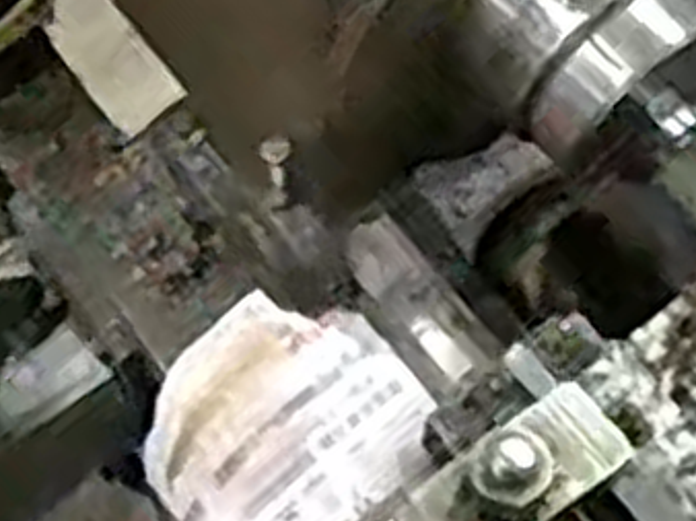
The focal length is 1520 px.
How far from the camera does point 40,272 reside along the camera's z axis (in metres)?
0.719

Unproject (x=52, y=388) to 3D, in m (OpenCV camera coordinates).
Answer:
(-0.138, 0.059, 0.714)

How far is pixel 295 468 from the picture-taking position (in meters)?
0.630

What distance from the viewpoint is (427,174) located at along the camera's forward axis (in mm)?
569

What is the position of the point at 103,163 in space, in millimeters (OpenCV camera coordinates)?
(-115, -45, 708)

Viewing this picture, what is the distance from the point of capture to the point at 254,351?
25.32 inches

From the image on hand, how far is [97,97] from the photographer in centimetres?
74.3

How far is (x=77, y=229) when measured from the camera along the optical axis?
71.3 cm

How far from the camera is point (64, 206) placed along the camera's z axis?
713mm

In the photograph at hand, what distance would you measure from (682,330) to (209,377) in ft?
0.859

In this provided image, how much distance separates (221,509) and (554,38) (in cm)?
29.4

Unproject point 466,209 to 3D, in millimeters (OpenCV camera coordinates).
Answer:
(45, -20, 576)

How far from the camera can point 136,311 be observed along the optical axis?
681 mm

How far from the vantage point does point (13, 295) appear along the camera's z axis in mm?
694

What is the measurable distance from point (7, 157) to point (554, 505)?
421 mm
